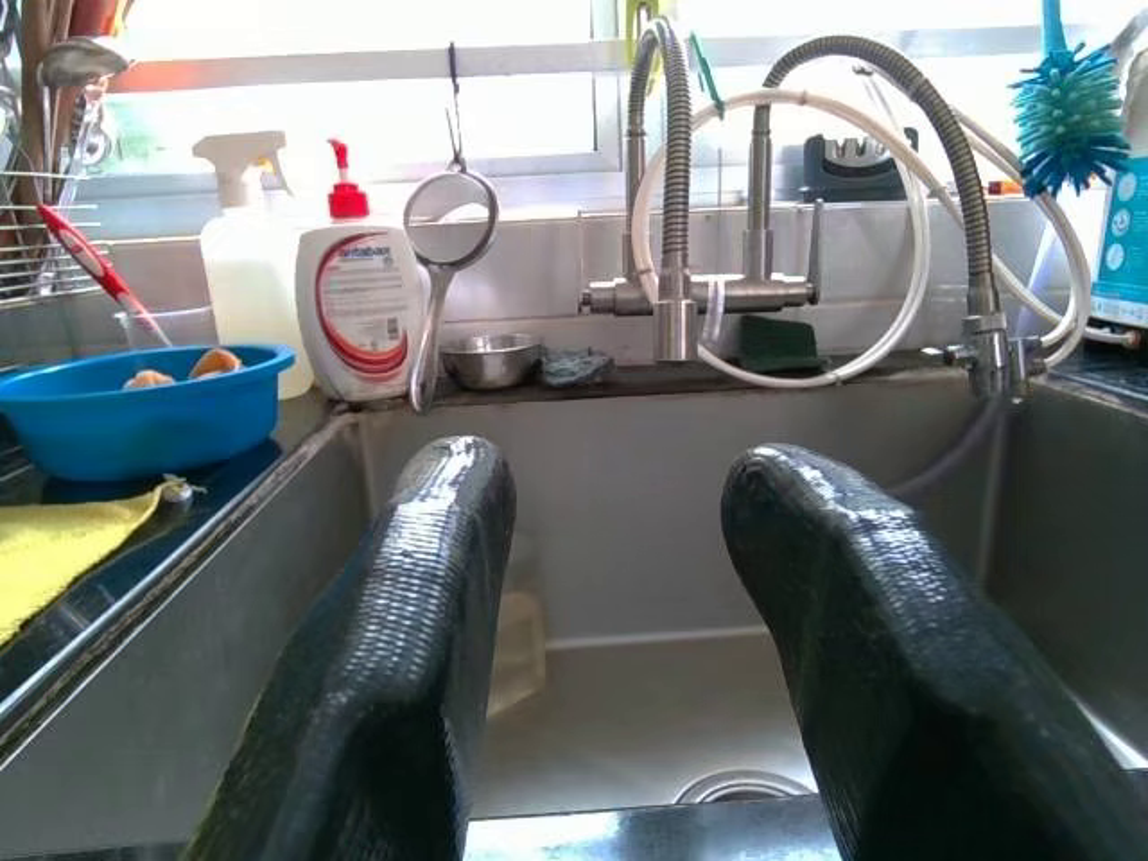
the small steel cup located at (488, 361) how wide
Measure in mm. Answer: Approximately 77 mm.
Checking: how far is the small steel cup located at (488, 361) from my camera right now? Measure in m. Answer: It's roughly 0.552 m from the lens.
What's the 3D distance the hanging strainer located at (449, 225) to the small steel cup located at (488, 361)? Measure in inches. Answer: About 4.5 in.
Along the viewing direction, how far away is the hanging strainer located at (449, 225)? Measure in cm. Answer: Estimated at 56.5 cm.
